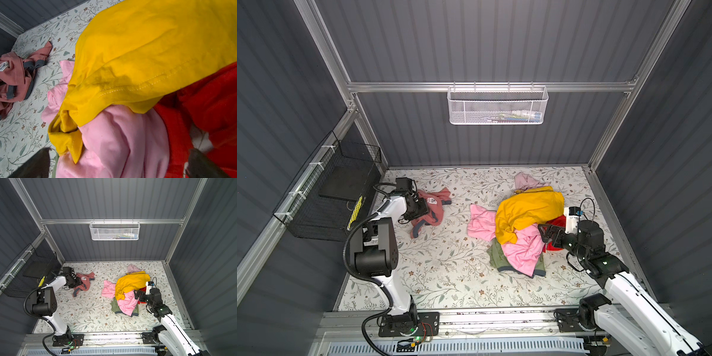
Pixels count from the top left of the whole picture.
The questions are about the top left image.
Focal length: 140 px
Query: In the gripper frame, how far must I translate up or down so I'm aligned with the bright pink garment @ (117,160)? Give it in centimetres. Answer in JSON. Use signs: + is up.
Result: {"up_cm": -3.7}
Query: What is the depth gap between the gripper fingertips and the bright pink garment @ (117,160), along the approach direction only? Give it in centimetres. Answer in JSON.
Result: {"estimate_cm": 2.2}
